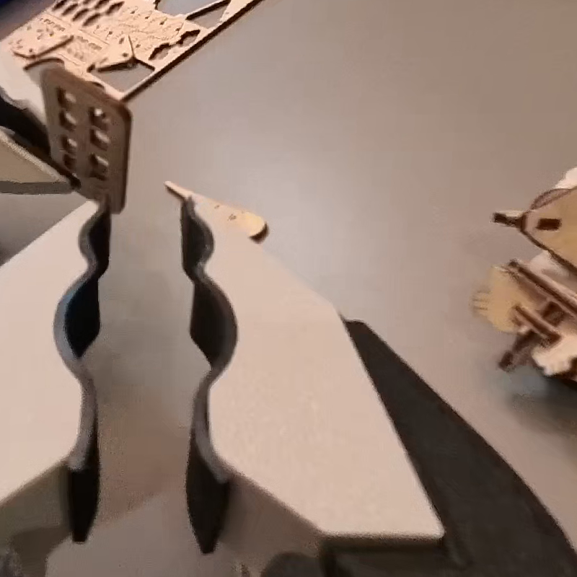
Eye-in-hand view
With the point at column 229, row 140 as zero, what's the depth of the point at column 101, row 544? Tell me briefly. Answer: About -98 mm.
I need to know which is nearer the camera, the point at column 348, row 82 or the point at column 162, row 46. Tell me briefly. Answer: The point at column 348, row 82 sits closer.
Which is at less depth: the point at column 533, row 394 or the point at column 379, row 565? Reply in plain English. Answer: The point at column 379, row 565, by the look of it.
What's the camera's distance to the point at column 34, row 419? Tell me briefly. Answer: Maybe 71 mm.
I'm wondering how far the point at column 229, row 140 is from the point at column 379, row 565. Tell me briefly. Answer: Approximately 229 mm.
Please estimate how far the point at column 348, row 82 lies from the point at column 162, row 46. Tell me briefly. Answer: Somewhere around 129 mm.
